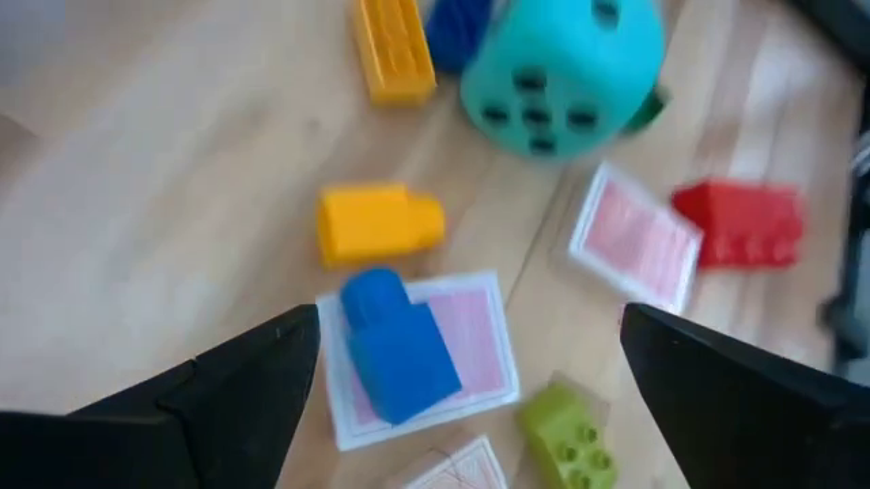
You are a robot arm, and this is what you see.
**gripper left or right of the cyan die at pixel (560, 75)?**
left

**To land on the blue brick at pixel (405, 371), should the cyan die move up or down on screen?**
down

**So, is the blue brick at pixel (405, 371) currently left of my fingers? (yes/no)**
Yes.

